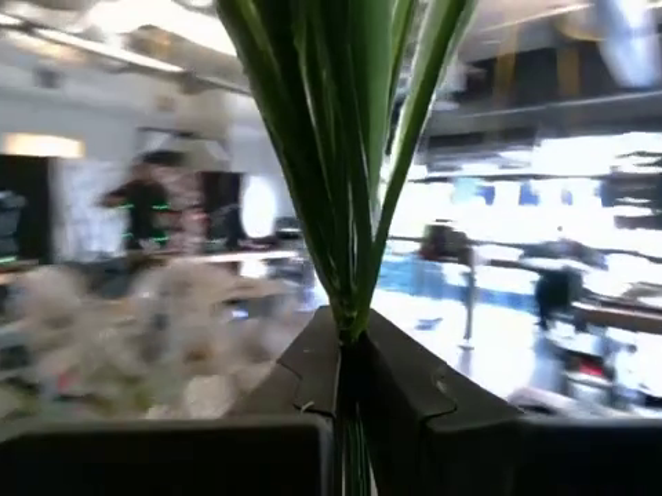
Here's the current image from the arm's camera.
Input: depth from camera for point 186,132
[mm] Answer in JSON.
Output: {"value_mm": 4031}
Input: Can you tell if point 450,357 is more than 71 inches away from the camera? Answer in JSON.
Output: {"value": true}
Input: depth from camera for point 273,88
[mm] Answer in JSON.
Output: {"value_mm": 88}
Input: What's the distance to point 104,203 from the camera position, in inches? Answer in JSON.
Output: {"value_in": 134.0}
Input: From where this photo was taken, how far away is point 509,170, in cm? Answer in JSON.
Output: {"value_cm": 446.7}
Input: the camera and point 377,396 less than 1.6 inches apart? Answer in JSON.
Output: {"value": false}
